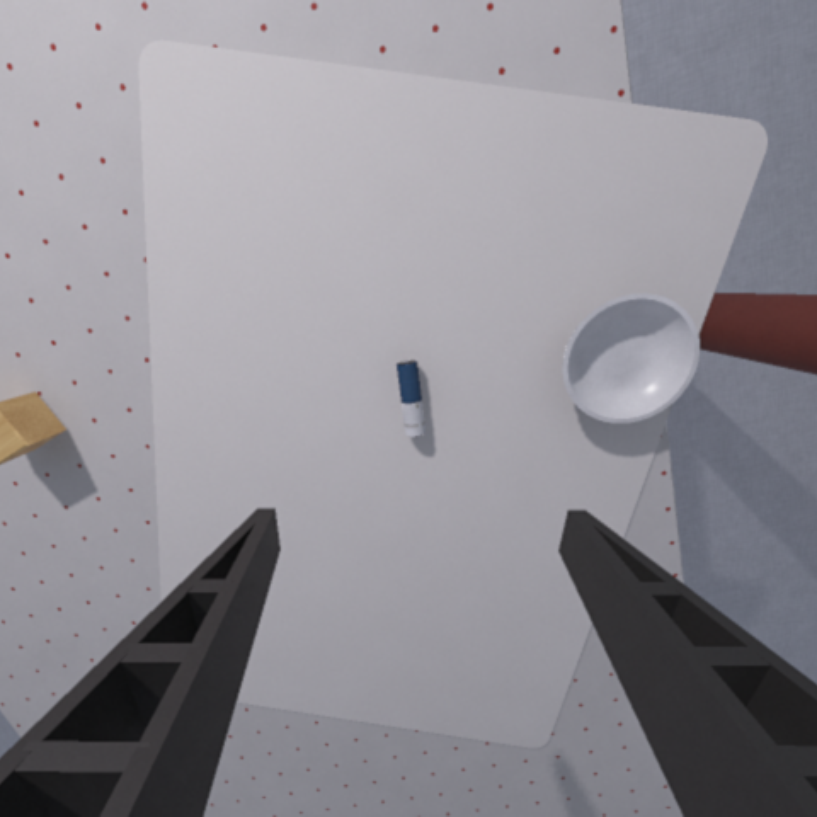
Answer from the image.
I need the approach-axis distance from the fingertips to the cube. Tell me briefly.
5.9 inches in the pointing direction.
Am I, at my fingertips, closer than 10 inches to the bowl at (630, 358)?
Yep.
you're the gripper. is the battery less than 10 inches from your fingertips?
Yep.
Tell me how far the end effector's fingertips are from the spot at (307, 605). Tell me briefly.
About 10.7 inches from the spot at (307, 605).
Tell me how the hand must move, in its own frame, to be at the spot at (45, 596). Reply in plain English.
To get to the spot at (45, 596): 12.2 inches to the left, 8.6 inches down and 6.6 inches forward.
